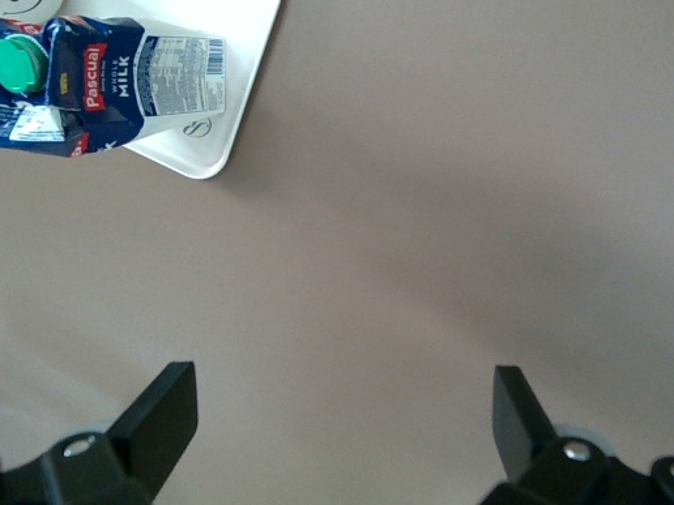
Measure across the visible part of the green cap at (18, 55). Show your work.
Physical size ~ 3.3 cm
Edges: (18, 35), (18, 93)
Size in the image = 93 - 35 = 58 px
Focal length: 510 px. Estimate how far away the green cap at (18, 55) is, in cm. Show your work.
Distance from the camera = focal length * physical size / size in the image = 510 * 3.3 / 58 = 29.0 cm
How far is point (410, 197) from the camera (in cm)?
47.3
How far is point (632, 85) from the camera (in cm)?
41.4
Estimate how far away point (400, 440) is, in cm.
54.7
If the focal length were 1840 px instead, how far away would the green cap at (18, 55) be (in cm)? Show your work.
Distance from the camera = focal length * physical size / size in the image = 1840 * 3.3 / 58 = 104.7 cm
